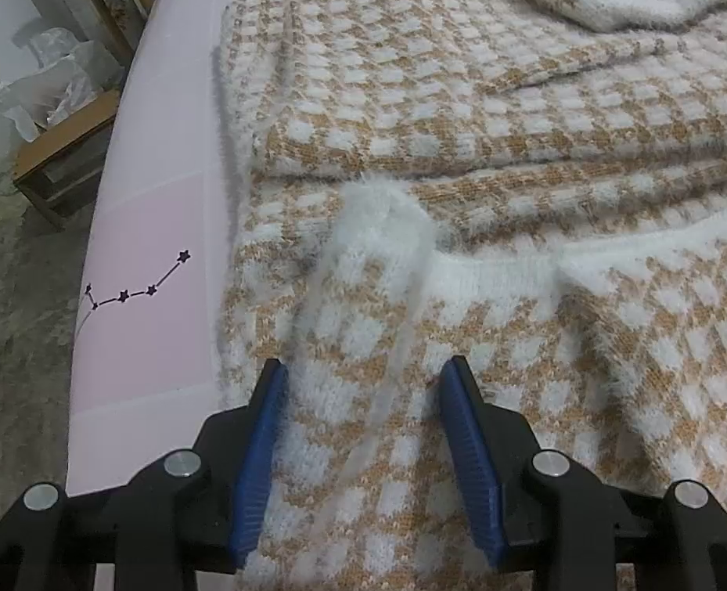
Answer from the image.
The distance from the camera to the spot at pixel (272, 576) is 4 inches.
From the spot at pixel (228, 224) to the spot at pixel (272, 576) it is 5 inches.
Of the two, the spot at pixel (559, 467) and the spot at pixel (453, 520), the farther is the spot at pixel (453, 520).
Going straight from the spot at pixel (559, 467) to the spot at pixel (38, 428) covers 36 inches.
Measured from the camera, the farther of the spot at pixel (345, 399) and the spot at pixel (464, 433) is the spot at pixel (345, 399).
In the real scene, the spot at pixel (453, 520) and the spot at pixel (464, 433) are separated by 1 inch, point to point.
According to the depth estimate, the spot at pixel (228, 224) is 7 inches from the camera.
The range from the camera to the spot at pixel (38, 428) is 28 inches.
